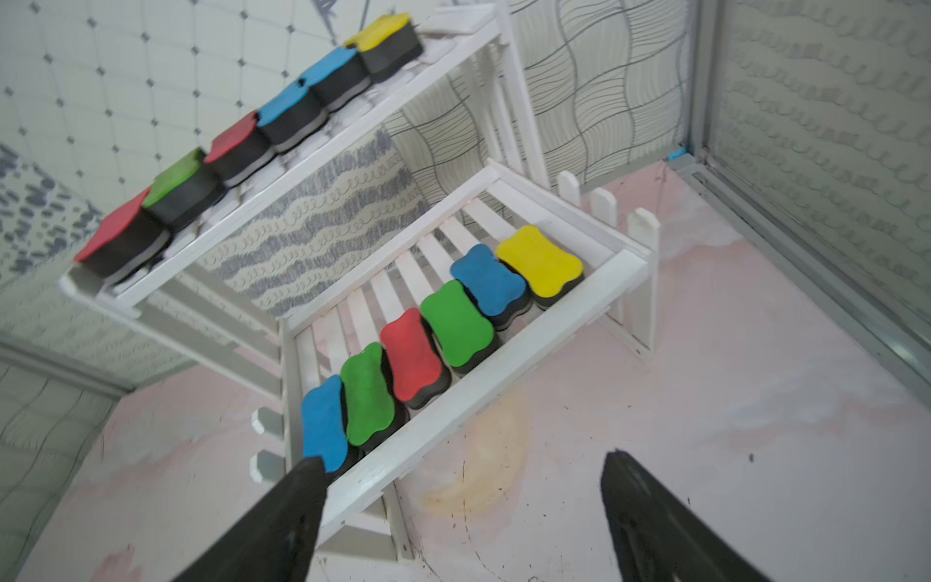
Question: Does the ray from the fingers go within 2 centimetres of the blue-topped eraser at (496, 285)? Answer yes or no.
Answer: No

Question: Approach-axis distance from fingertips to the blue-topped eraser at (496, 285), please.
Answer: 15.5 centimetres

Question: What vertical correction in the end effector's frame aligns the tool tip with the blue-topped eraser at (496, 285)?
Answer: Down: 2.1 centimetres

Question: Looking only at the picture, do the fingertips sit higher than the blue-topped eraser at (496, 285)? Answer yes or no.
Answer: No

